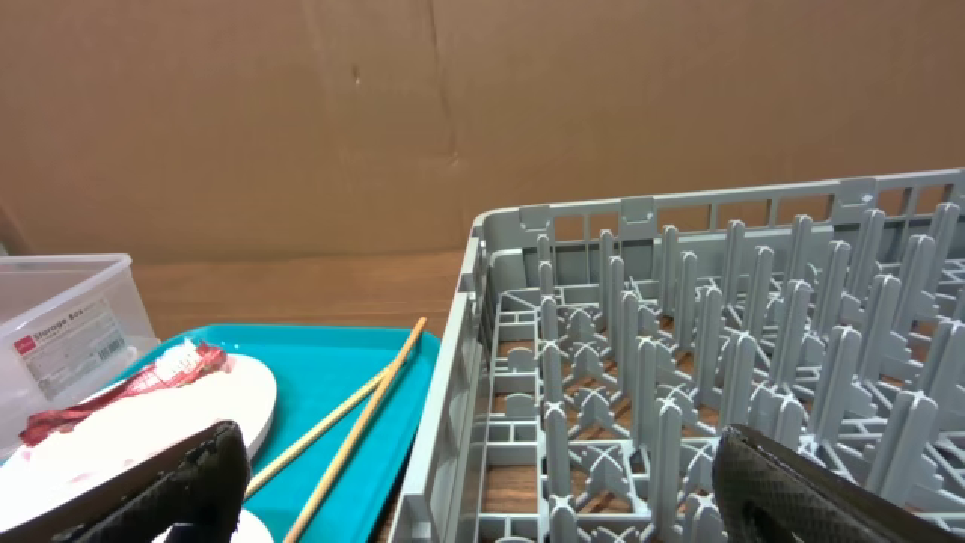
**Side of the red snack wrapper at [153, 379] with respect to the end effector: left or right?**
left

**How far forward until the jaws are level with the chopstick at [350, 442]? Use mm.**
about 186 millimetres

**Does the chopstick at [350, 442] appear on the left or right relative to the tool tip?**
left

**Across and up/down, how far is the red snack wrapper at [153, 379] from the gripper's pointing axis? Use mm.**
left 274 millimetres; down 181 millimetres

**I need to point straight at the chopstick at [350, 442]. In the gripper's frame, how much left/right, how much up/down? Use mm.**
left 90 millimetres; down 179 millimetres

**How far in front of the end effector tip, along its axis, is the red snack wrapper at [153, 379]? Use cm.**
about 25.8 centimetres

